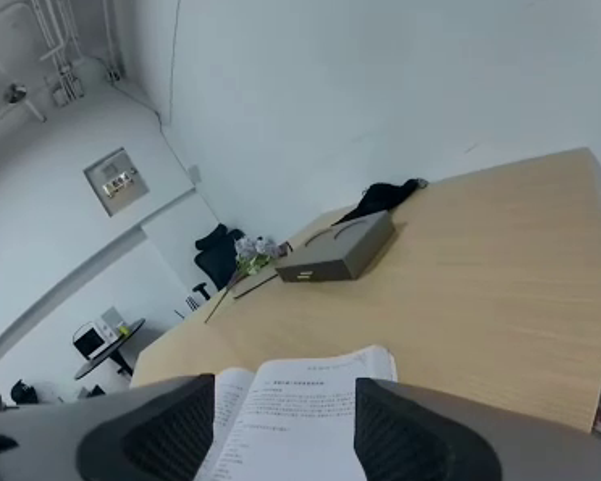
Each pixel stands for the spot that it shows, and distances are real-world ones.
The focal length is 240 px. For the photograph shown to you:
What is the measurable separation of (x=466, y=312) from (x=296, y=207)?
114.3cm

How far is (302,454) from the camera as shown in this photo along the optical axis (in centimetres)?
16.5

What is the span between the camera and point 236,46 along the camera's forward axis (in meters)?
0.884

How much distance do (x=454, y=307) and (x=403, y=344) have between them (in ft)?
0.235

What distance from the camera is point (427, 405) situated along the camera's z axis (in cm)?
6.0

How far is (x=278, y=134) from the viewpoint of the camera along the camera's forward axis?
3.487ft

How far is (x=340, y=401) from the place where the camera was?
0.204m

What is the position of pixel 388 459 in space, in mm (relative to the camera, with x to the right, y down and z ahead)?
(30, 71, 60)

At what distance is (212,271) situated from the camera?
2.112 m

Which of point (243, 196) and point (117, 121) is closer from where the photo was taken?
point (243, 196)

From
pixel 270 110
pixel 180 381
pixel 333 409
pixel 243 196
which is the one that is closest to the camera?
pixel 180 381

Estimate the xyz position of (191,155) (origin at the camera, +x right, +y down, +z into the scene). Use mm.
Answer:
(-987, -793, 2077)

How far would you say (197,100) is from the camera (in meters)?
1.407

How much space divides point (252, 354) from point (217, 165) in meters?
1.689

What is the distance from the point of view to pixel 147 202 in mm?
2129

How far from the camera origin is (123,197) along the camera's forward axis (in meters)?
2.024

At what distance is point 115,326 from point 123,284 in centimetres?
50.8

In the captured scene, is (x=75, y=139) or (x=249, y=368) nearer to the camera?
(x=249, y=368)

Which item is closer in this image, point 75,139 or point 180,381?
point 180,381

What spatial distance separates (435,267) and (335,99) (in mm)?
658

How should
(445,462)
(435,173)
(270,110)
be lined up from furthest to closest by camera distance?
(270,110) > (435,173) > (445,462)

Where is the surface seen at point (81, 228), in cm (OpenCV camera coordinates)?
(-203.8, -15.7, 180.6)

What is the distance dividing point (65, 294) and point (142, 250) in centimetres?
89.9
